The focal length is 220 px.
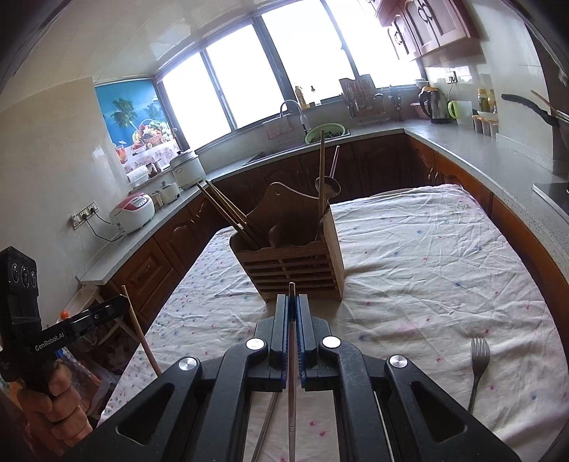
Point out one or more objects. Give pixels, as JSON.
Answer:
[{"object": "thin metal utensil handle", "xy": [292, 363]}, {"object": "fork", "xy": [478, 366]}]

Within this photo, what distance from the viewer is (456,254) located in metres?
0.301

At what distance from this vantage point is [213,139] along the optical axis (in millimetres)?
2126

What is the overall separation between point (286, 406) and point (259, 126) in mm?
2054

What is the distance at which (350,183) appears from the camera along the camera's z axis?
138.1cm

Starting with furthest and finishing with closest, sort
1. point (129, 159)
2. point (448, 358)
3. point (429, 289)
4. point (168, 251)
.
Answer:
1. point (129, 159)
2. point (168, 251)
3. point (429, 289)
4. point (448, 358)

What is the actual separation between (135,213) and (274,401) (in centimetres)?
132.8

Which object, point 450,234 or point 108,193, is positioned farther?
point 108,193

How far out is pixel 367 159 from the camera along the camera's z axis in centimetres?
124.6

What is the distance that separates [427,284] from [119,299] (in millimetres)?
395

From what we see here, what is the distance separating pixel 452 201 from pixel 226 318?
566 millimetres

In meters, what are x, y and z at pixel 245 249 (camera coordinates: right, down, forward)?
(-0.067, 0.008, 0.337)

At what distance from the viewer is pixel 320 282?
0.321m

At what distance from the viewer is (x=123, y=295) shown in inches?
6.34

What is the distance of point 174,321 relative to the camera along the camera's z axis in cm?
41.6

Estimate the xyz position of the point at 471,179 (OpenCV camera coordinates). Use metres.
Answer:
(0.545, -0.193, 0.463)

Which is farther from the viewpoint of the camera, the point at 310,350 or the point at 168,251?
the point at 168,251

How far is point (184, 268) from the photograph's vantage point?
4.102 ft
